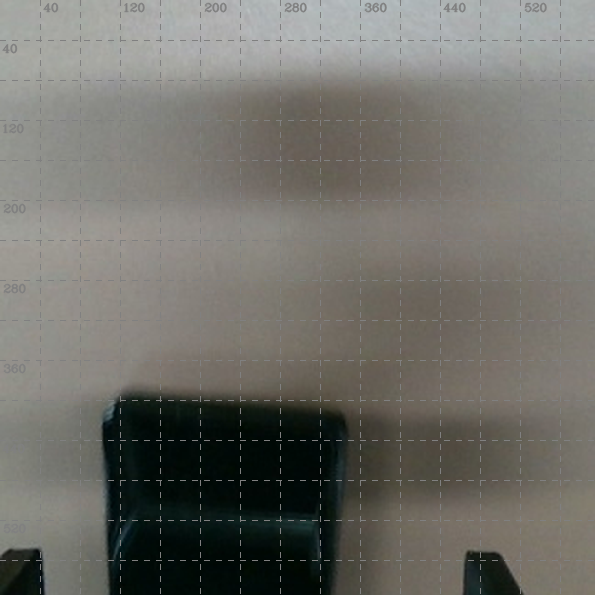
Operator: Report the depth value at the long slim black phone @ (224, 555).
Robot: 206 millimeters
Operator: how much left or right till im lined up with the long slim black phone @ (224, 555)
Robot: 11 millimeters left
